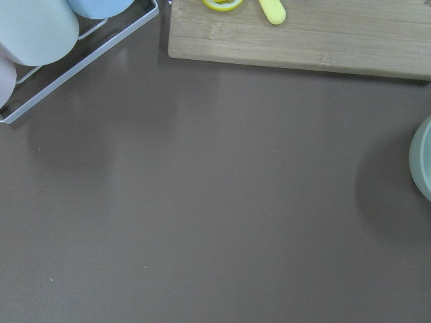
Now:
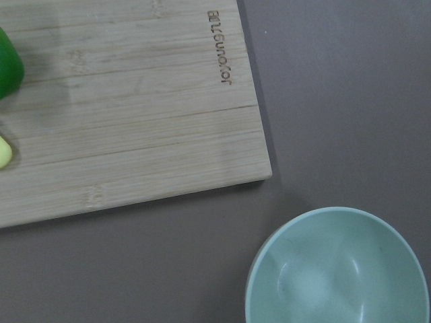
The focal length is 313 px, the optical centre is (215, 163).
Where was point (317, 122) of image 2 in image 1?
out of view
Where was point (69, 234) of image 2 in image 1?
[299, 81]
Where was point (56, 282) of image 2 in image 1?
[286, 108]
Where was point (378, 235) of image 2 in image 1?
out of view
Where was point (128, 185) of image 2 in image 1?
[348, 56]
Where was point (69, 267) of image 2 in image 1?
[296, 101]
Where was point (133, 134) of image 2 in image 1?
[358, 24]
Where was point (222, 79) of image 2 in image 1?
[425, 1]
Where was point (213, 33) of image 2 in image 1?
out of view
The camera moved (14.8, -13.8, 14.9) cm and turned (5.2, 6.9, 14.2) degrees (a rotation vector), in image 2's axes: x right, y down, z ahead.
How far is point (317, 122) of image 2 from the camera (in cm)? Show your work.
In image 1: out of view, so can't triangulate
Depth by eye ≈ 29.3 cm
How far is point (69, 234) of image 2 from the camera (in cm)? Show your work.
In image 1: (299, 81)
Lens distortion: small
Corrected for the turn = (299, 81) rotated by (-5.2, -6.9, -14.2) degrees = (241, 99)
Shift in x = 241 - 69 = 172 px
Pixels from centre = 241 - 215 = 26 px
Depth = (focal length · move right - pixels from centre · move ahead) / shift = (313 · 14.8 - 26 · 14.9) / 172 = (4632.4 - 387.4) / 172 = 4245 / 172 = 24.7 cm
